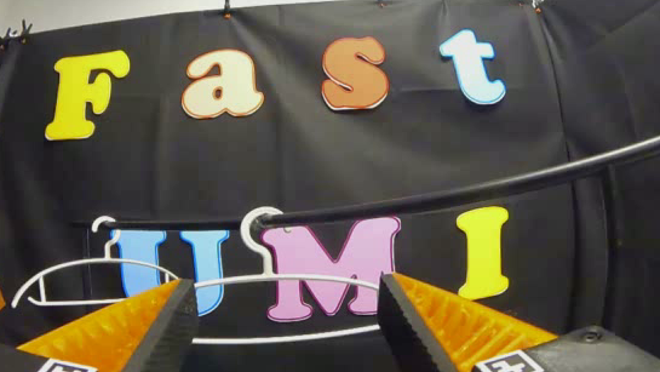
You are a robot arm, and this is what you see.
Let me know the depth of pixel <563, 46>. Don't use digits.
one hundred twelve centimetres

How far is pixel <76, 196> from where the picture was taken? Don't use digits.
ninety centimetres

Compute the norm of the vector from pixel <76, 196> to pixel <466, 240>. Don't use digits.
one hundred five centimetres

